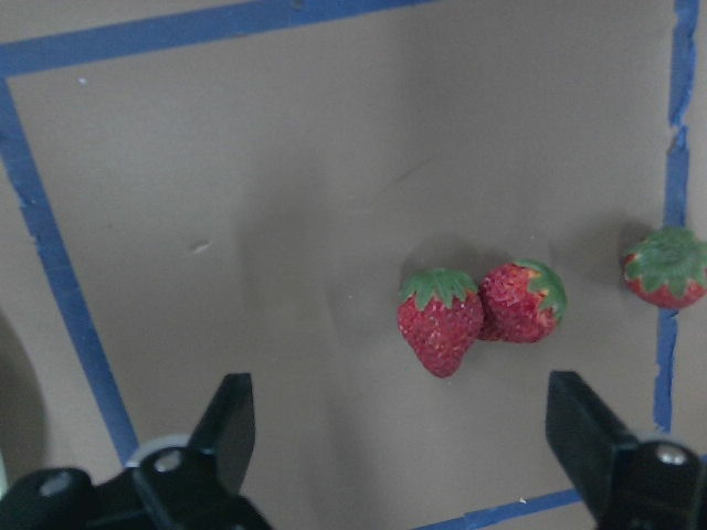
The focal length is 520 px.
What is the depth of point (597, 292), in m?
0.219
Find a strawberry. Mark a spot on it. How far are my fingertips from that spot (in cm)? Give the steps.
Where the fingertips would meet: at (399, 388), depth ~ 15.9 cm
Strawberry: at (440, 311), depth ~ 18.1 cm
Ahead = object depth - fingertip depth = 18.1 - 15.9 = 2.2 cm
Right of the fingertips ~ 1.6 cm
Down from the fingertips ~ -2.2 cm
Total distance = sqrt(ahead**2 + right**2 + down**2) = sqrt(2.2**2 + 1.6**2 + (-2.2)**2) = 3.5 cm
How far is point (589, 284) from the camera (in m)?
0.218
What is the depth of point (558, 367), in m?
0.229
